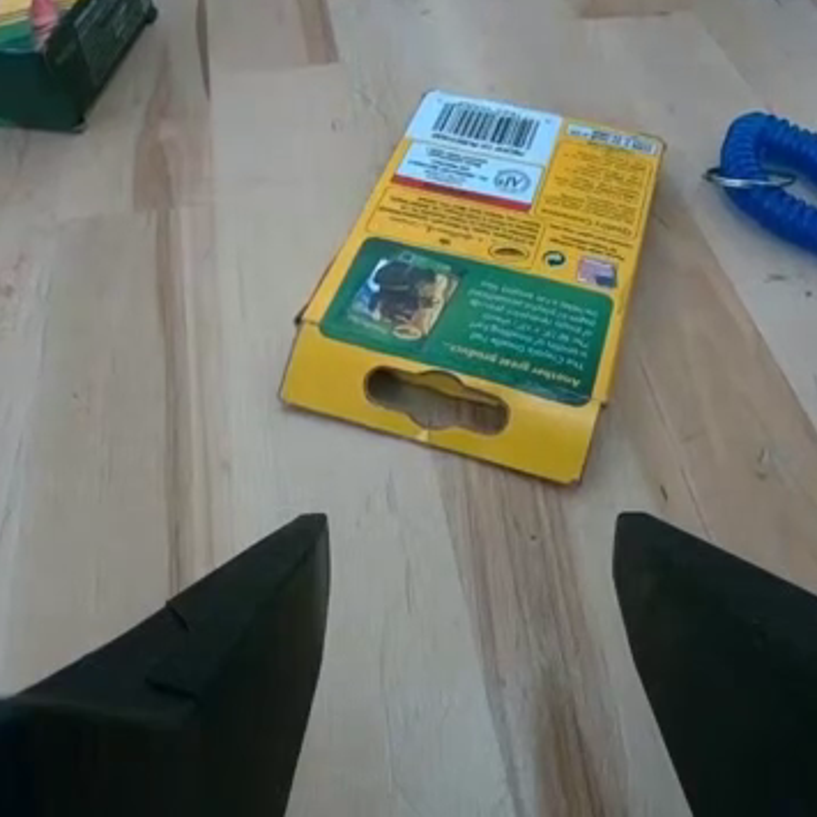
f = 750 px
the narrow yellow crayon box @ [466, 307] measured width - 6.9 cm
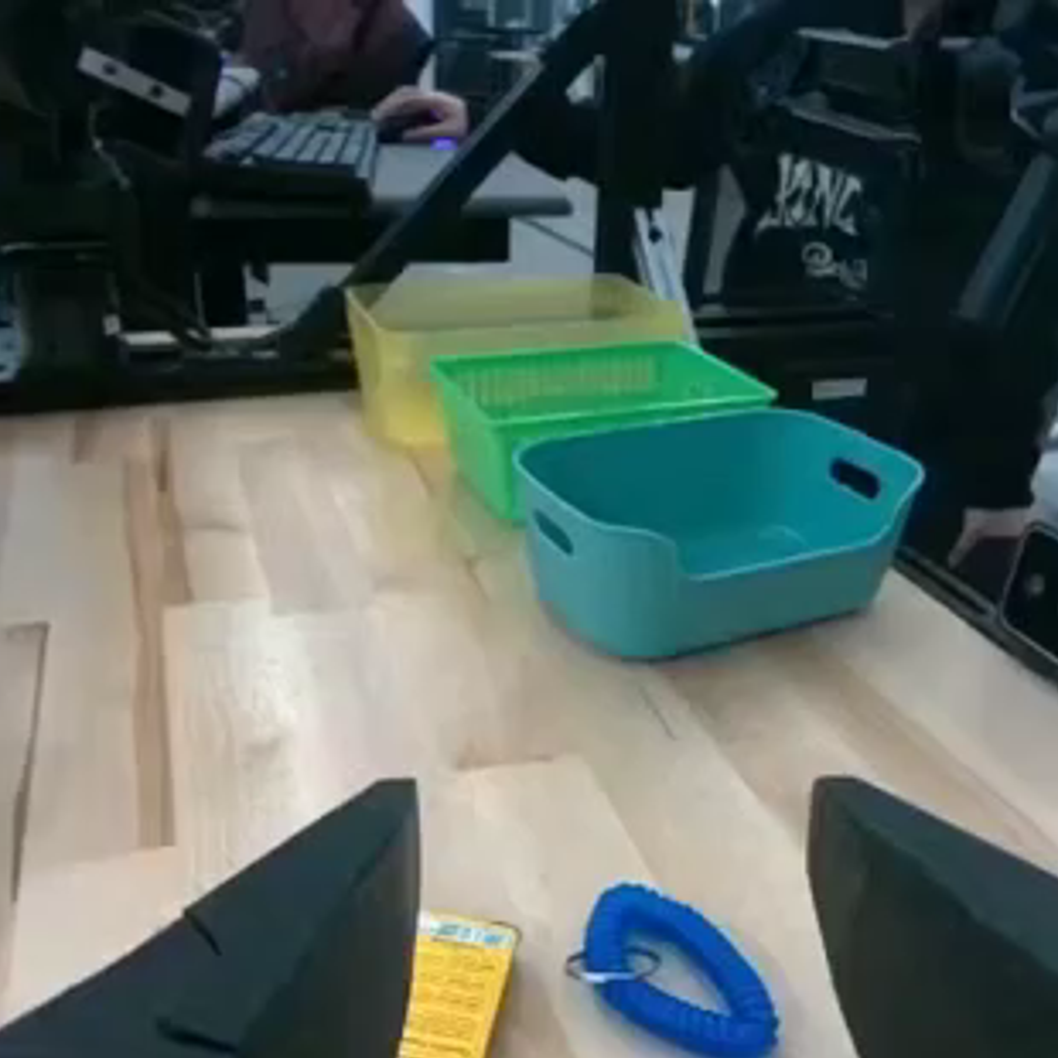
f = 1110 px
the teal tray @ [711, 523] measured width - 15.0 cm
